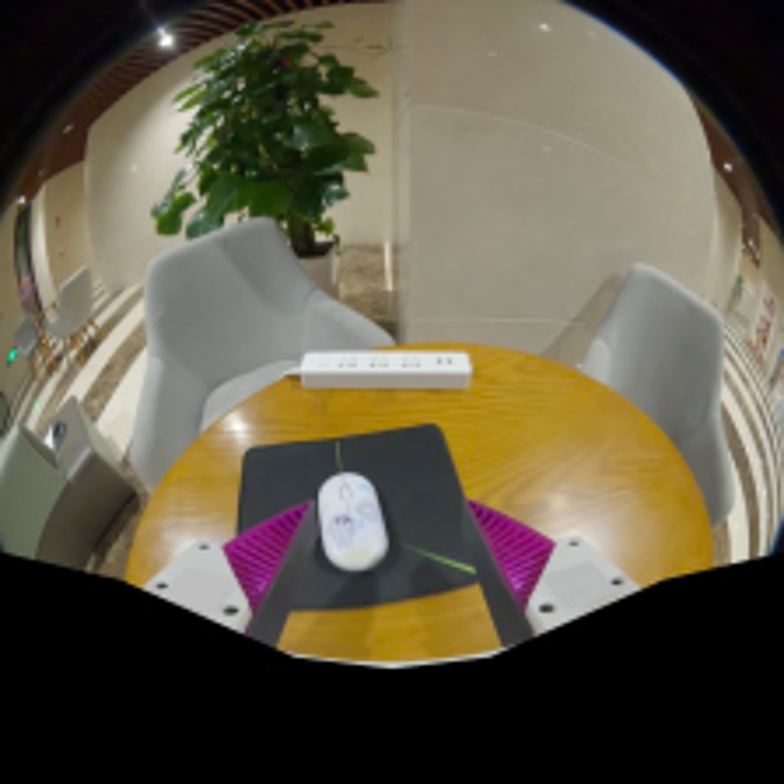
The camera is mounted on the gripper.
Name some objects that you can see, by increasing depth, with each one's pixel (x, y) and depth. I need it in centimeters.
- white computer mouse: [348, 505]; 27.5 cm
- black mouse pad: [414, 477]; 32.3 cm
- white power strip: [379, 369]; 41.0 cm
- gray chair: [229, 309]; 83.1 cm

